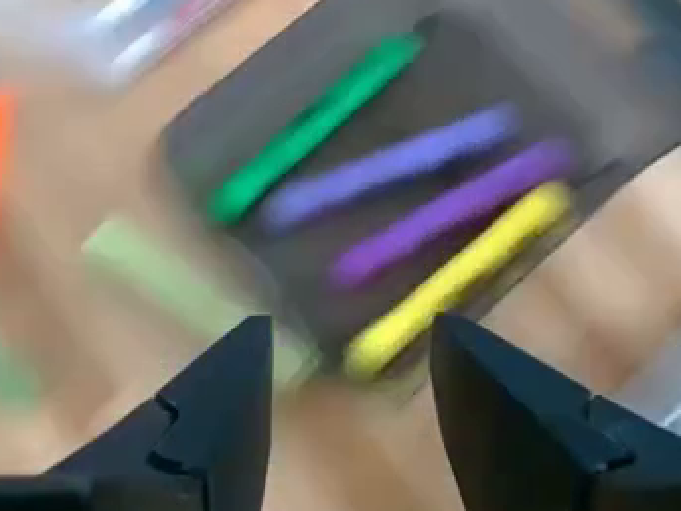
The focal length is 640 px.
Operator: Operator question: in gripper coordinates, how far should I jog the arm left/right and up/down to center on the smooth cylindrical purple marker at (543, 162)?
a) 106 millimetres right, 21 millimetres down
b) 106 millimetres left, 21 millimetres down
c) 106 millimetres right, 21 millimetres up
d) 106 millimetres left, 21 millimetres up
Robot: a) 106 millimetres right, 21 millimetres down
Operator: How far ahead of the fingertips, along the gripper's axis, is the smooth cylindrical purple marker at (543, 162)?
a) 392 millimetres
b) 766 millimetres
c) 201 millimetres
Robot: c) 201 millimetres
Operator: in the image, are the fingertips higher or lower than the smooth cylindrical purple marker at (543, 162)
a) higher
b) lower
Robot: b) lower
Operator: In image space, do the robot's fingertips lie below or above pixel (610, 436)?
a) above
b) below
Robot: a) above
